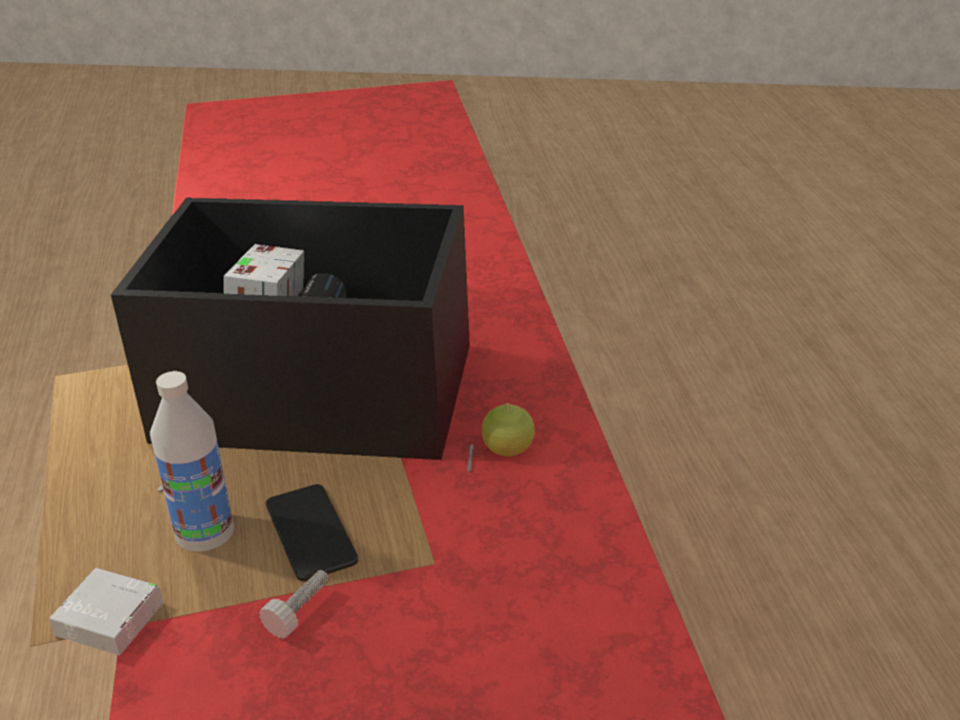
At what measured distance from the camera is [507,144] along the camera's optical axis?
13.958ft

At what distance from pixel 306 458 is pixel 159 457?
0.236 meters

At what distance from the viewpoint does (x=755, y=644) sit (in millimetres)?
2209

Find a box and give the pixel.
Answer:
(106, 611)

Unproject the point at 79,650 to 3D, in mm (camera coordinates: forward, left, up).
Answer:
(2251, 789, -573)

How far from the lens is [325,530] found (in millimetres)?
1296

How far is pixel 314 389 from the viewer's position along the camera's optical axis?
1371 millimetres

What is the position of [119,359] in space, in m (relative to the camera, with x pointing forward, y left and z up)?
(3.120, 0.985, 0.001)

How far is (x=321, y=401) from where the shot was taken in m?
1.380

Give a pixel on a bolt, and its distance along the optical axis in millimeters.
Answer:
(285, 612), 1158 millimeters

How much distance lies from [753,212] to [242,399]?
2672 millimetres

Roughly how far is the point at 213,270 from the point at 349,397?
1.151 ft

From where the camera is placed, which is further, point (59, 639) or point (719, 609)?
point (719, 609)

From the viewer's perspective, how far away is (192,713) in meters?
1.099

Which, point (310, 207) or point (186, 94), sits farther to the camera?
point (186, 94)

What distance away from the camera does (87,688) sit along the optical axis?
2.171 meters

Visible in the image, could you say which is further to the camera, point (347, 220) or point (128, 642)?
point (347, 220)

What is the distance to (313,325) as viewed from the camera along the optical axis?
51.95 inches

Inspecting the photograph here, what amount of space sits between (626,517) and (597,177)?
2812 mm
